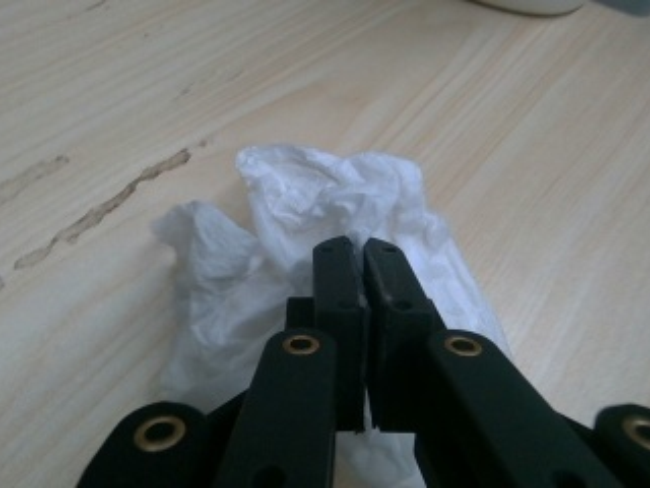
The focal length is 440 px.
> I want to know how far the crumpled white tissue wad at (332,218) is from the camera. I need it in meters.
Estimated at 0.120 meters.
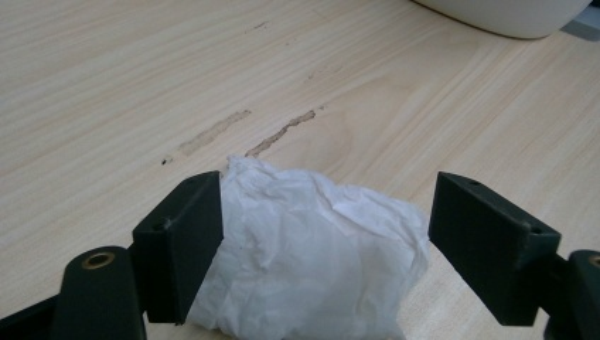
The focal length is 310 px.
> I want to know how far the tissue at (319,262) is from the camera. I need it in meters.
Estimated at 0.129 meters.
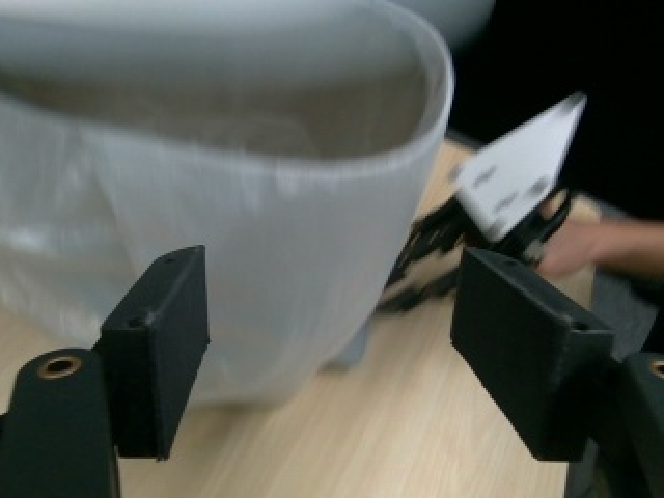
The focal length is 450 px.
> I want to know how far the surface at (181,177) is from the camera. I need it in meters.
Estimated at 0.142 meters.
